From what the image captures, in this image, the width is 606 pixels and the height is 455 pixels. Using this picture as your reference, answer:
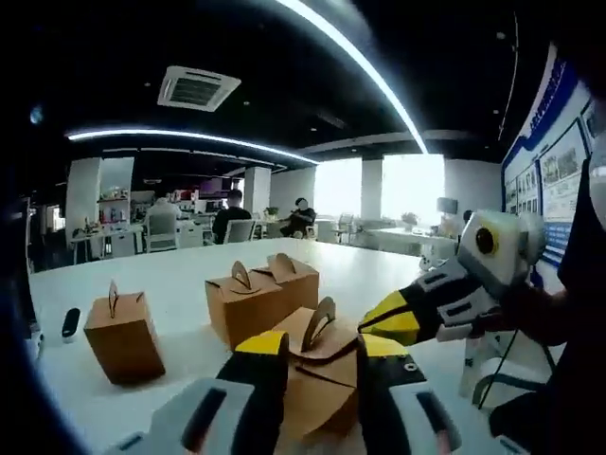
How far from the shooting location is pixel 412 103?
2.252 meters

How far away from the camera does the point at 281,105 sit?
262.4 cm

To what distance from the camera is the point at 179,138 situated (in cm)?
309.2

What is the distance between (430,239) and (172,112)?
416.1 cm

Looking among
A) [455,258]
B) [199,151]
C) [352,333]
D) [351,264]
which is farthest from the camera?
[199,151]

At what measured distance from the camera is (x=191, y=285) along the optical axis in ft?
1.466

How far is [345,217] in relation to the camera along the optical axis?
4.848m

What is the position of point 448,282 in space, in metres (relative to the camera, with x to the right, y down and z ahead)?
(0.127, 0.038, 0.161)

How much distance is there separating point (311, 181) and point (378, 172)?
1877mm

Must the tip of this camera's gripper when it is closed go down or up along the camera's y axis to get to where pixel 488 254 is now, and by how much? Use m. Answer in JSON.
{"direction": "up", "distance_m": 0.041}

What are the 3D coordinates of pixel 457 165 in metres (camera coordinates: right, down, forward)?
(3.117, -1.736, 3.358)

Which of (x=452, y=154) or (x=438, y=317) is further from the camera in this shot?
(x=452, y=154)

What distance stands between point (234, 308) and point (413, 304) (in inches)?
8.24

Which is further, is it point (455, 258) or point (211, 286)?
point (211, 286)

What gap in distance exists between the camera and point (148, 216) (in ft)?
6.093

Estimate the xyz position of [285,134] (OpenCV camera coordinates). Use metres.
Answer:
(-0.692, -2.361, 3.793)

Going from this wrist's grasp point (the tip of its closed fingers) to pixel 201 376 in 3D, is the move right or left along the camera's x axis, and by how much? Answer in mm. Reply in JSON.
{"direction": "left", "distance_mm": 142}

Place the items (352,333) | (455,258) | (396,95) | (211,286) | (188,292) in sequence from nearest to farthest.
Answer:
(352,333) < (455,258) < (211,286) < (188,292) < (396,95)

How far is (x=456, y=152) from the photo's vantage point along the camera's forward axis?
327.8cm

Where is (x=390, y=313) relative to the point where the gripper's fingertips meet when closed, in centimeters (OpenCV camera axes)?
(6.6, 1.0, 3.3)

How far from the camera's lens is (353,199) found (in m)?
4.967

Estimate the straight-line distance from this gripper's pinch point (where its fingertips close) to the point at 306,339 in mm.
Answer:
33

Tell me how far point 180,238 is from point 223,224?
0.965m

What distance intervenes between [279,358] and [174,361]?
231mm

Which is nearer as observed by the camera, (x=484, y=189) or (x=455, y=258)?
(x=455, y=258)

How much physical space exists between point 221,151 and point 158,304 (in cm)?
516.5

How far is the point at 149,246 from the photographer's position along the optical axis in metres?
1.906
